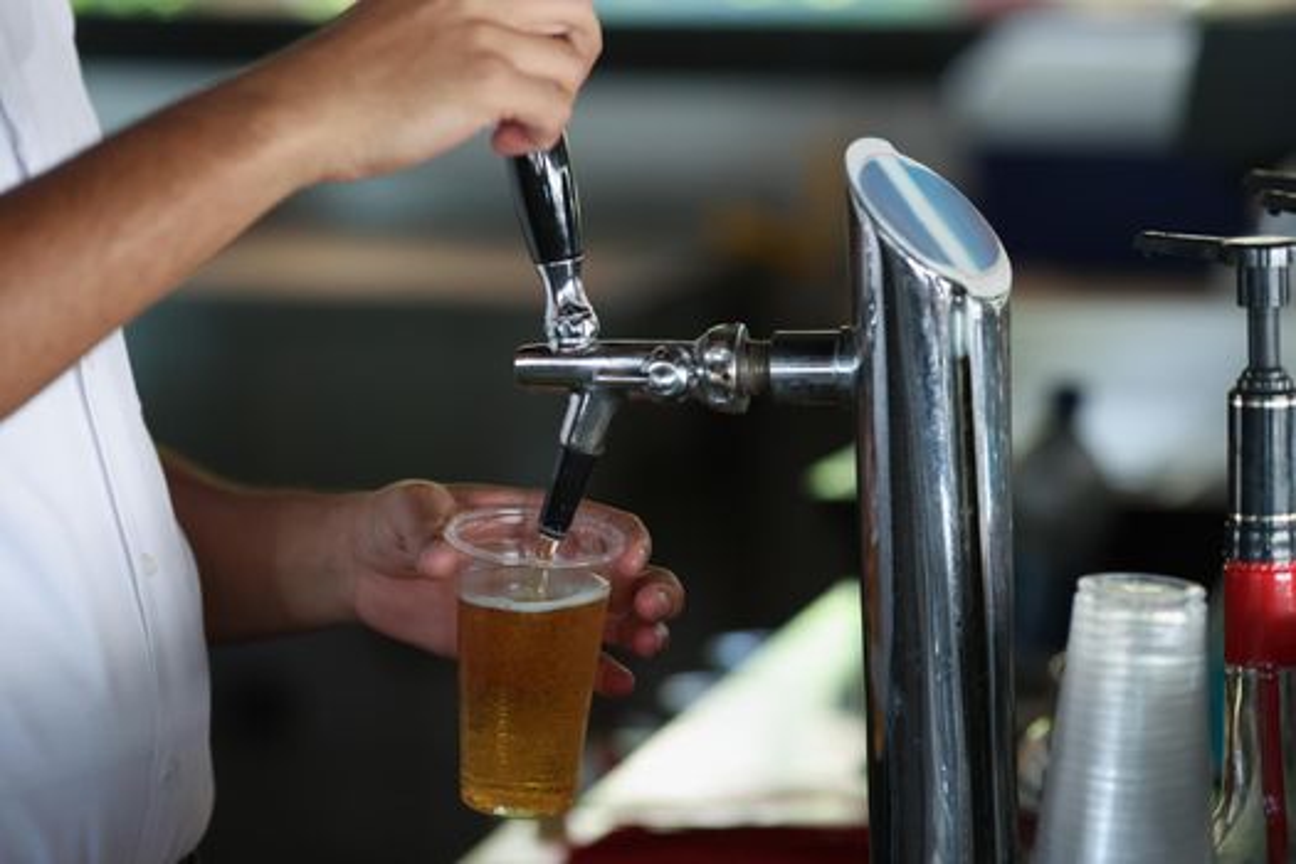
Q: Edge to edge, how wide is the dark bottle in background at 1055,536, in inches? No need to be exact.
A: The width of the dark bottle in background at 1055,536 is 3 inches.
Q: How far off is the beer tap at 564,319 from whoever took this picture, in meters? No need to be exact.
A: In this image, the depth of the beer tap at 564,319 is roughly 1.43 meters.
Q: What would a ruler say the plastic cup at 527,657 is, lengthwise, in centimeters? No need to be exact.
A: The longest visible dimension of the plastic cup at 527,657 is 12 centimeters.
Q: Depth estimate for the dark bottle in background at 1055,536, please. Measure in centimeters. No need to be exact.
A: Relative to the camera, the dark bottle in background at 1055,536 sits at a depth of 292 centimeters.
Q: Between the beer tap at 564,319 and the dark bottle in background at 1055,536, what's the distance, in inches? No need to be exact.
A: Straight-line distance, the beer tap at 564,319 to the dark bottle in background at 1055,536: 60 inches.
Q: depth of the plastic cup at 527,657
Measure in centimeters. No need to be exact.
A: Relative to the camera, the plastic cup at 527,657 sits at a depth of 147 centimeters.
